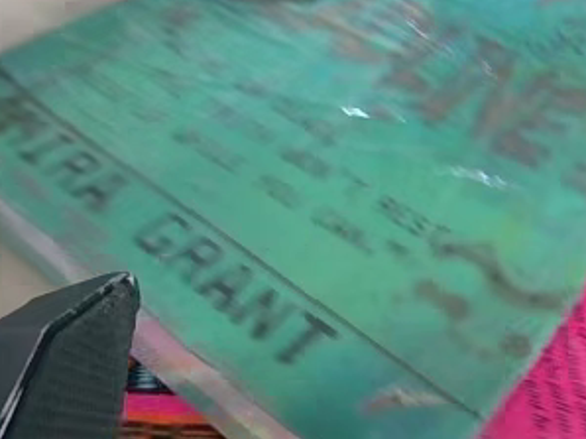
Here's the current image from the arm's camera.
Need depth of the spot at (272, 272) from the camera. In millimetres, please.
Roughly 195 mm.
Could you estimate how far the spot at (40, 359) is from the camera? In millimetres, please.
It's about 73 mm away.
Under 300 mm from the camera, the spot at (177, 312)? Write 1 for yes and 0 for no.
1
